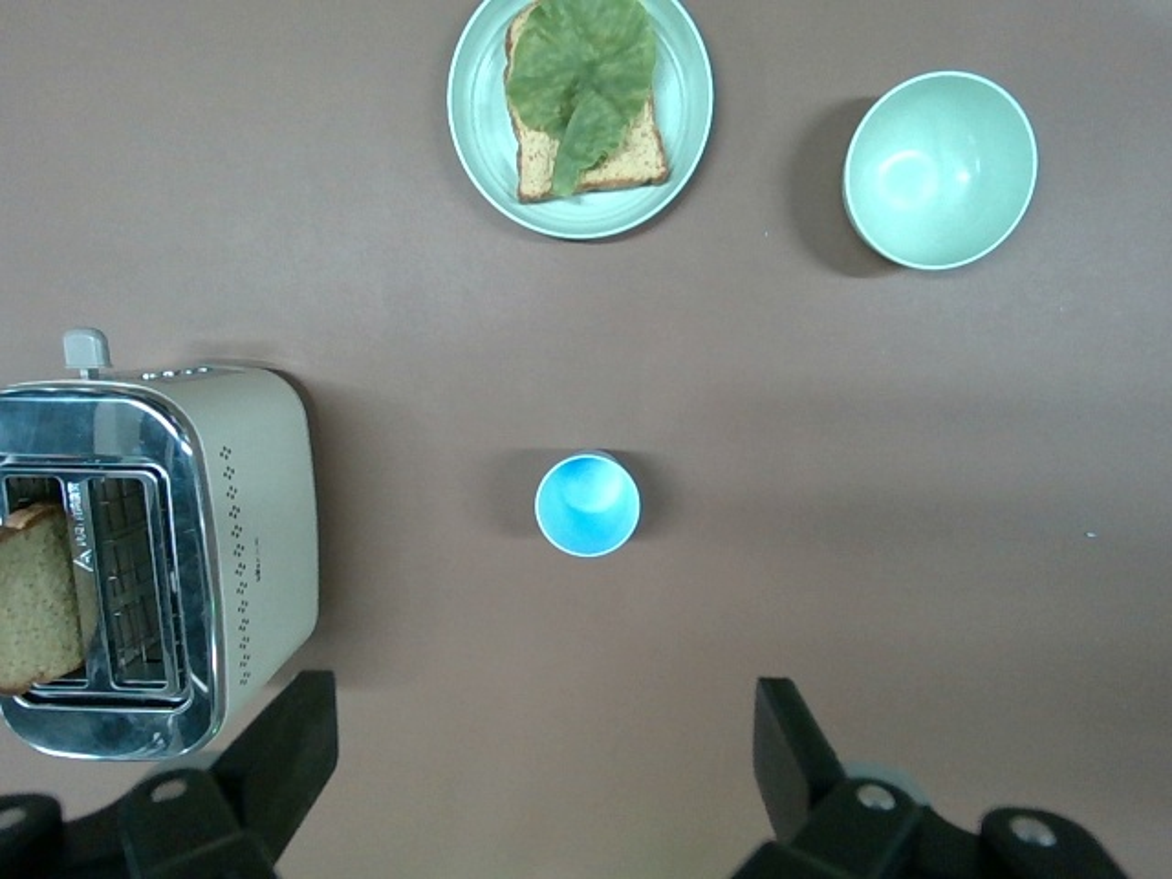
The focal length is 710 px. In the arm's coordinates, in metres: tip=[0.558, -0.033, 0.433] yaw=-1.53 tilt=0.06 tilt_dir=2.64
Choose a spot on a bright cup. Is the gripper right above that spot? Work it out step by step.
Bright cup: pixel (588, 499)
Where the gripper would land: (595, 449)
Offset right in the image ≈ -0.007 m
Offset up in the image ≈ -0.040 m
Image right, in the arm's axes = (cos(yaw), sin(yaw)) = (cos(-1.53), sin(-1.53)) = (0.041, -0.999)
Image up, in the arm's axes = (-sin(yaw), cos(yaw)) = (0.999, 0.041)
Move = offset right * image right + offset up * image up = -0.007 * (0.041, -0.999) + (-0.040) * (0.999, 0.041) = (-0.040, 0.005) m
Target = tip + move = (0.558, -0.033) + (-0.040, 0.005) = (0.518, -0.028) m
Distance to move = sqrt((-0.040)^2 + 0.005^2) = 0.040 m
Lined up (within 0.02 m)? 0.040 >= 0.02, so no
